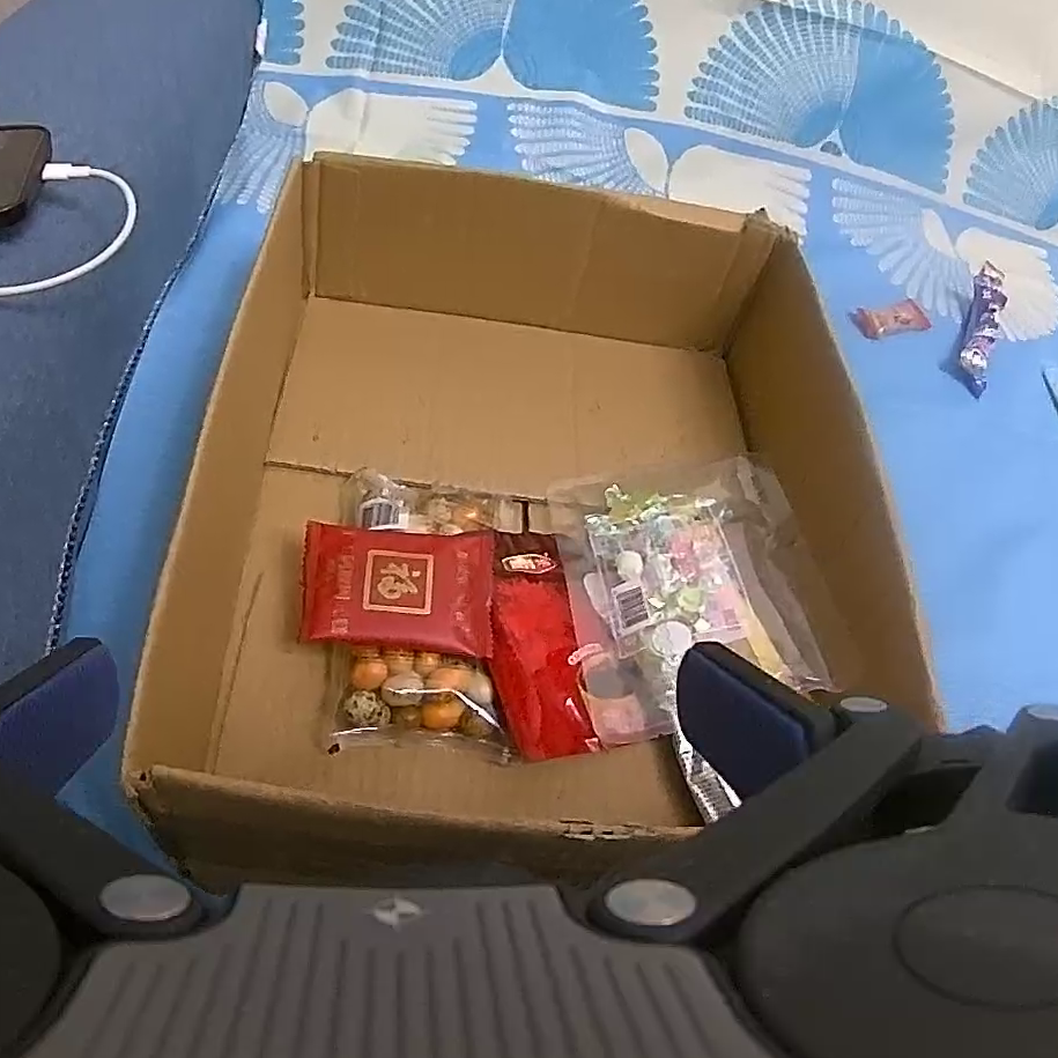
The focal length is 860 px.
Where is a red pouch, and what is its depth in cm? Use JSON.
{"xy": [371, 583], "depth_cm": 35.5}
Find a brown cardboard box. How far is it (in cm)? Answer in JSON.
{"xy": [494, 332], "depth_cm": 51.2}
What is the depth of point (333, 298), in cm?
51.6
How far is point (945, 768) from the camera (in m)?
0.079
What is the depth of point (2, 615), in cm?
32.1
